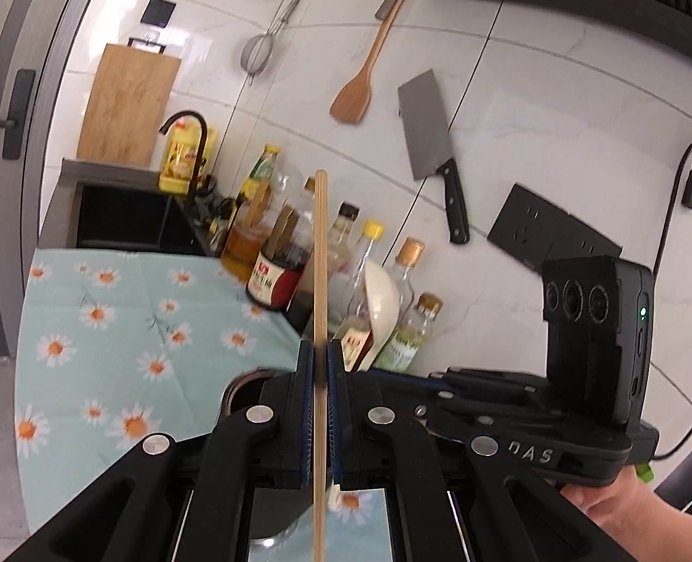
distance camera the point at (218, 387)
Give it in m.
I'd say 0.413 meters.
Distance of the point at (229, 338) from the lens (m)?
Looks like 0.508 meters.
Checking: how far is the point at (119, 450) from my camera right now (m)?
That's 0.258 meters.
